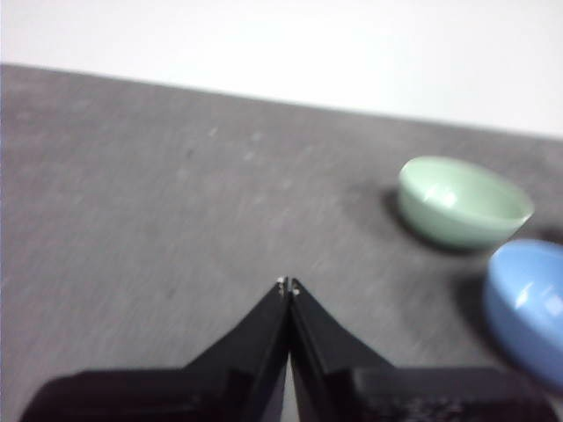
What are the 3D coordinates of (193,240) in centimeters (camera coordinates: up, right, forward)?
(-2.7, -8.7, 36.9)

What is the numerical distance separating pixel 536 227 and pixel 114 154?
54.9 cm

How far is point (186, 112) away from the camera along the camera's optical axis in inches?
25.45

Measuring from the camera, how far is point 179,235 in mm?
373

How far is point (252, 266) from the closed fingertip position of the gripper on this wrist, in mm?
225

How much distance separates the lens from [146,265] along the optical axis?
1.083 feet

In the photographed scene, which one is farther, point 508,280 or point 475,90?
point 475,90

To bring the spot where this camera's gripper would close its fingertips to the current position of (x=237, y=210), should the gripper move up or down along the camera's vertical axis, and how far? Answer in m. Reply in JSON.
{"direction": "up", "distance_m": 0.028}

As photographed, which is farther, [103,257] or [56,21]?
[56,21]

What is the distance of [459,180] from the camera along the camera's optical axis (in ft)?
1.628

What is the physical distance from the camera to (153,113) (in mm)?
617

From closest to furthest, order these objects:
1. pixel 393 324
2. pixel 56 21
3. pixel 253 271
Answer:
pixel 393 324 < pixel 253 271 < pixel 56 21

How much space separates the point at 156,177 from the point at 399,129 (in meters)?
0.515

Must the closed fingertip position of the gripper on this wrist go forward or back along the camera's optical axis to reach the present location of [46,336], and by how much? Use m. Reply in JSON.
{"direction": "forward", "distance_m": 0.125}

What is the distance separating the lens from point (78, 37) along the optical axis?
0.682 metres

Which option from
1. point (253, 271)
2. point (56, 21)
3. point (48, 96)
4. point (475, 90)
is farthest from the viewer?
point (475, 90)

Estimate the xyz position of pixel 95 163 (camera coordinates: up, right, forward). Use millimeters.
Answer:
(55, -219, 456)

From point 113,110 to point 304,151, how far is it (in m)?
0.292

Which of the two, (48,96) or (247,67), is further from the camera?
(247,67)

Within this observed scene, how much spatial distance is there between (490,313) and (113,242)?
0.319 m

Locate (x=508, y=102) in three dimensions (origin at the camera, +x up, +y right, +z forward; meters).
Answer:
(0.238, 0.478, 0.874)

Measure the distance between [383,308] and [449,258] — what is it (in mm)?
132

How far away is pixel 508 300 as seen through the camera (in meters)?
0.298

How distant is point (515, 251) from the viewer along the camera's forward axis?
0.360 meters

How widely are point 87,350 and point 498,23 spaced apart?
2.857 feet

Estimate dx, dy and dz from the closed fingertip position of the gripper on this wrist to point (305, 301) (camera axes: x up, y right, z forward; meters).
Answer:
(0.002, 0.005, -0.020)

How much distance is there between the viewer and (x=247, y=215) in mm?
422
